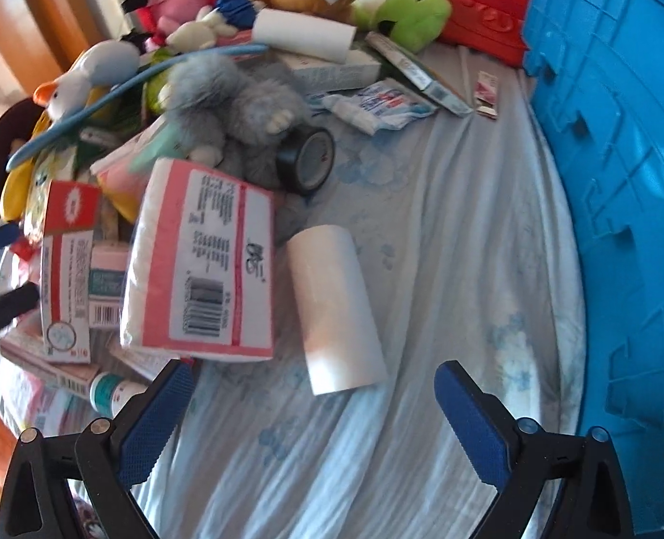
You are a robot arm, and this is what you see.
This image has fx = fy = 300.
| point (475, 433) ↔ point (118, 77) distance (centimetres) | 38.7 |
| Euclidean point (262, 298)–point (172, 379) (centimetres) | 8.7 |
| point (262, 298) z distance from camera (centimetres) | 17.1 |
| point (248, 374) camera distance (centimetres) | 19.0 |
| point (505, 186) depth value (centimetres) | 24.9 |
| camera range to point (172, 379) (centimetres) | 8.7 |
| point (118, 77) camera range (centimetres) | 20.2 |
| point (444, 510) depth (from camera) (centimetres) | 14.5 |
